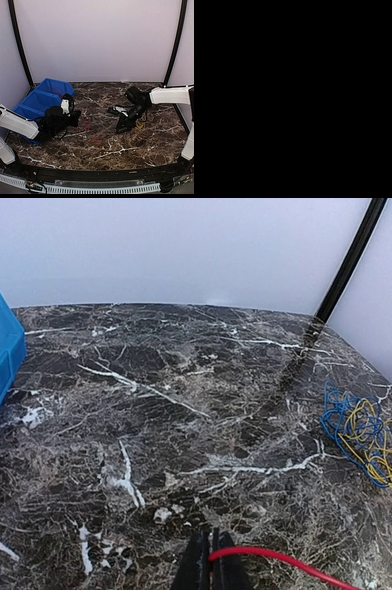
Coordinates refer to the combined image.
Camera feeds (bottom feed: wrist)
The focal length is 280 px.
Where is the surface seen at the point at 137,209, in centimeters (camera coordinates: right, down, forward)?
(-10.0, -30.5, 39.0)

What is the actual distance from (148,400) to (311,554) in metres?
0.234

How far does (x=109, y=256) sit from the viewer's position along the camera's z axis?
1.411ft

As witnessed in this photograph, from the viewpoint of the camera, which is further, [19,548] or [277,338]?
[277,338]

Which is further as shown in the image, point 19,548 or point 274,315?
point 274,315

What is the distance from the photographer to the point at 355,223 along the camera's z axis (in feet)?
1.906

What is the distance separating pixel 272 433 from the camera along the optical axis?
324 mm

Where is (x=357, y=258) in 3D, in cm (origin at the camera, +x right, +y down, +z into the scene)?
(45.6, -38.9, 64.1)

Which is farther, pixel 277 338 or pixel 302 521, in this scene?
pixel 277 338

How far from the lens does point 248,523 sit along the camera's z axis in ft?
0.755

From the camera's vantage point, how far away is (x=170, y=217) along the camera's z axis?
0.424 m

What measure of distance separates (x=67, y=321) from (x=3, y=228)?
19.3cm

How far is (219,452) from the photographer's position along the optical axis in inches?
11.17

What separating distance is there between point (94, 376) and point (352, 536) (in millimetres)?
341

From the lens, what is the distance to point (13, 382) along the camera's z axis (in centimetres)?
27.2

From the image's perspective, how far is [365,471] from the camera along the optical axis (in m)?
0.314

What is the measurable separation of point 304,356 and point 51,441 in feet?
1.493
